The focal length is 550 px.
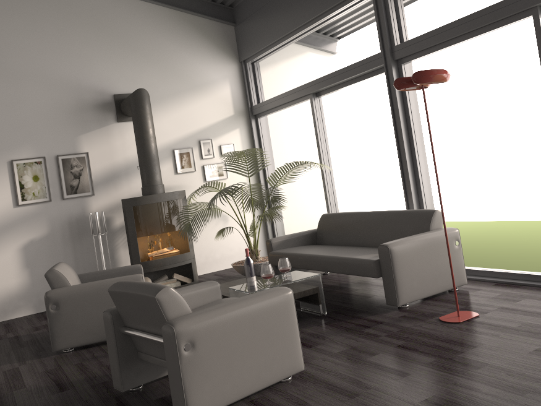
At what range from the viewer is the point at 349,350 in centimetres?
368

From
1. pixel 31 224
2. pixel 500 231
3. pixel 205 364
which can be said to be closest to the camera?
pixel 205 364

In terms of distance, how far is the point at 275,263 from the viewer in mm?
5984

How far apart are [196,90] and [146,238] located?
91.8 inches

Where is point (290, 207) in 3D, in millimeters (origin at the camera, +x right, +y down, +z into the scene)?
(315, 61, 8728)

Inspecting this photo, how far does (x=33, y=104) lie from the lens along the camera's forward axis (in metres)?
6.93

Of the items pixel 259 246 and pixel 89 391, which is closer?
pixel 89 391

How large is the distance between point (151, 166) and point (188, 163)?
3.24ft

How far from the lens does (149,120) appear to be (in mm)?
6996

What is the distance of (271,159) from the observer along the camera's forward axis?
848cm

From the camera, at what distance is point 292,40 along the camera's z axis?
735cm

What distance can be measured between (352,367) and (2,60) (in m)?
5.85

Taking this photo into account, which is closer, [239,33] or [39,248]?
[39,248]

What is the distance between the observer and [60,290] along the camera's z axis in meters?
4.73

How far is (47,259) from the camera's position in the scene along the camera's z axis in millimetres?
6969

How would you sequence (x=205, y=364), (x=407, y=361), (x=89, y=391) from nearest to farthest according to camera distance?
(x=205, y=364), (x=407, y=361), (x=89, y=391)

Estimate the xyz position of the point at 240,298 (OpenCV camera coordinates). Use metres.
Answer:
(-0.17, 0.55, 3.17)

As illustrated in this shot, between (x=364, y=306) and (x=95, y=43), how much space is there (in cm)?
511

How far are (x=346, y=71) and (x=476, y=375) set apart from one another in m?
4.09

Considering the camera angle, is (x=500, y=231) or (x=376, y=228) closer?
(x=376, y=228)

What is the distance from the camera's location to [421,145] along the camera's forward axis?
18.7 ft

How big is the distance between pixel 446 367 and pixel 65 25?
251 inches

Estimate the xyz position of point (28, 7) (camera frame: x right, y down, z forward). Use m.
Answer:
(-3.13, -2.52, 6.94)
